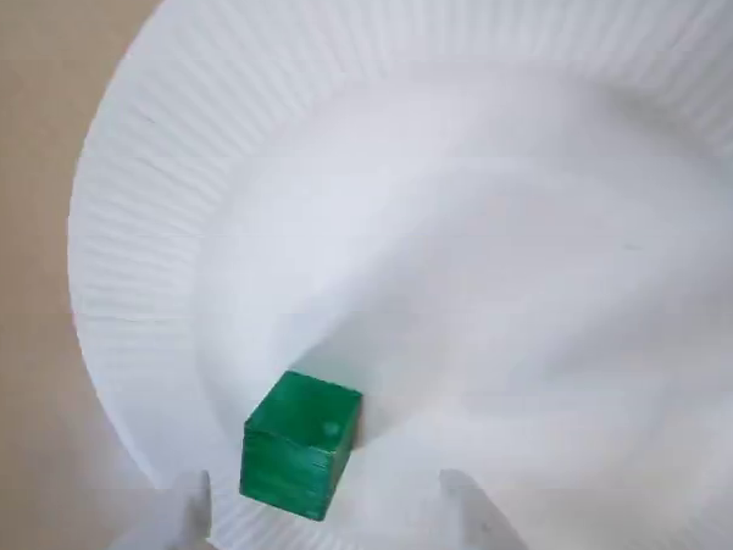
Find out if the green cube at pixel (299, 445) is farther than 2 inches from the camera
yes
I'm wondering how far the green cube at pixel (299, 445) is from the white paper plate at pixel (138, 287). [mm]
58 millimeters
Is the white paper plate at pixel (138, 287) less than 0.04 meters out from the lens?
no
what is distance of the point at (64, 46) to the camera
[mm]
95 millimeters
